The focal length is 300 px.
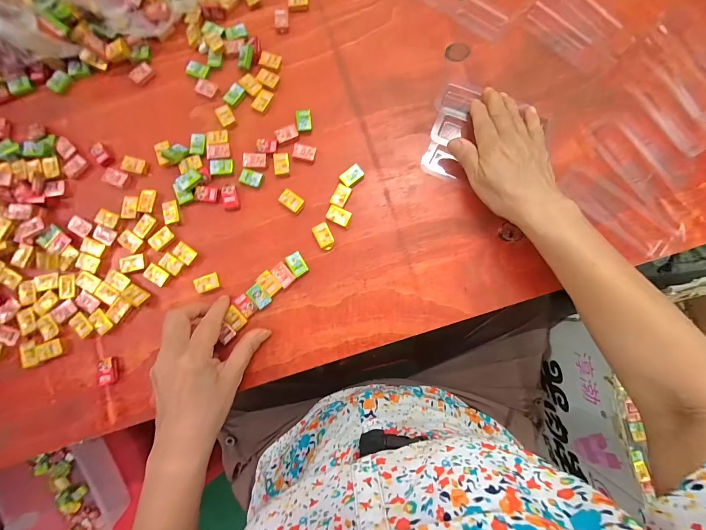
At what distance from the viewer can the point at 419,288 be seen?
327mm

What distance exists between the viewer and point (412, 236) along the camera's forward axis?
13.21 inches

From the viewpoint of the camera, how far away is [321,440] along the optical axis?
0.343m

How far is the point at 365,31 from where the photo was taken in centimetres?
36.5

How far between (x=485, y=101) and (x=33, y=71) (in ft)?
1.744

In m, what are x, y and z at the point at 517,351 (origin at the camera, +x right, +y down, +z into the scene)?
(0.236, 0.124, 0.426)

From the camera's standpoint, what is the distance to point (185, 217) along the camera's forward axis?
1.099 feet

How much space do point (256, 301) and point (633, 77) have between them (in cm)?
50.8

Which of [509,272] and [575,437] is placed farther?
[575,437]

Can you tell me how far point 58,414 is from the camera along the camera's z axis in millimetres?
301

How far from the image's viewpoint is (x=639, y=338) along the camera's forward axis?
247 millimetres

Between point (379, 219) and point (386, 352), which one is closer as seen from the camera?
point (379, 219)

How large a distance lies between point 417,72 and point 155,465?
1.573ft

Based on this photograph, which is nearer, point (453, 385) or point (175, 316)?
point (175, 316)

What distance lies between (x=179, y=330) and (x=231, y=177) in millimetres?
174

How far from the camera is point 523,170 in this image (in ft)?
0.947

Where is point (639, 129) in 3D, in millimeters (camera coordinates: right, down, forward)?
(332, -157, 344)

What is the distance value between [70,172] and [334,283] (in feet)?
1.079

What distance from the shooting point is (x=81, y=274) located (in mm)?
320

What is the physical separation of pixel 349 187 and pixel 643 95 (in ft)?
1.186

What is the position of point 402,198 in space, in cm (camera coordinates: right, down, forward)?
(5.6, -7.6, 34.1)

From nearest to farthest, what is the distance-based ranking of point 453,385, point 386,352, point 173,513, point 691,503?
point 691,503 < point 173,513 < point 453,385 < point 386,352

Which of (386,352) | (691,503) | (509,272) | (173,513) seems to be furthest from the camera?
(386,352)
